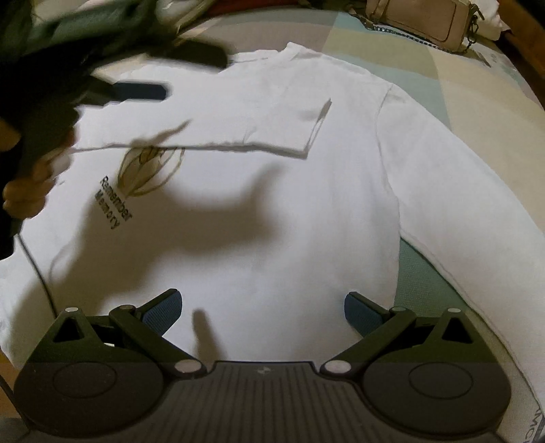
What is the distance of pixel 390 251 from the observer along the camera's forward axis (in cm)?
15.4

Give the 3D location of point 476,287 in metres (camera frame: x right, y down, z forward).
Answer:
(0.158, 0.040, 0.135)

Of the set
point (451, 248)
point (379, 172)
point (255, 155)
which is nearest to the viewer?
point (451, 248)

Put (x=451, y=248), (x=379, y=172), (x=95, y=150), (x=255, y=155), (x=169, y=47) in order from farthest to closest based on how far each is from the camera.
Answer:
(x=95, y=150)
(x=255, y=155)
(x=379, y=172)
(x=451, y=248)
(x=169, y=47)

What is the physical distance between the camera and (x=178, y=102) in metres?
0.261

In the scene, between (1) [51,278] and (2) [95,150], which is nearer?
(1) [51,278]

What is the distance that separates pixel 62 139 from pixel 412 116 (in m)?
0.306

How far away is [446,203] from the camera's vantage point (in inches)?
6.54

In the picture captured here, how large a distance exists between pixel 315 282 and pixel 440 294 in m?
0.092

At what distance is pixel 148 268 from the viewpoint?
0.182 meters

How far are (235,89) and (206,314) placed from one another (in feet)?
0.772

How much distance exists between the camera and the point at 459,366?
1.72 inches

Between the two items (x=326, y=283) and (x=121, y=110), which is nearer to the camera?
(x=326, y=283)

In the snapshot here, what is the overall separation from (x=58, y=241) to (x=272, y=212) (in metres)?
0.233

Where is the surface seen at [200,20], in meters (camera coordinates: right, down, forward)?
(-0.140, -0.479, 0.408)

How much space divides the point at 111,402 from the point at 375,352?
0.224ft

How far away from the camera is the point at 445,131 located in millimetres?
197

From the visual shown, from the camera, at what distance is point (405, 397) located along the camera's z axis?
4.0cm

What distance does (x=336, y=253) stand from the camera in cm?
16.2

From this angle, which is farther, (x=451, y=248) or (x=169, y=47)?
(x=451, y=248)

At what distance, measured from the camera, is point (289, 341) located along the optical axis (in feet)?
0.480

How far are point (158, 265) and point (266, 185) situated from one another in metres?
0.103

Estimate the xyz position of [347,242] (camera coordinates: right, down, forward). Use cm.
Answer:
(5.6, 0.6, 16.4)
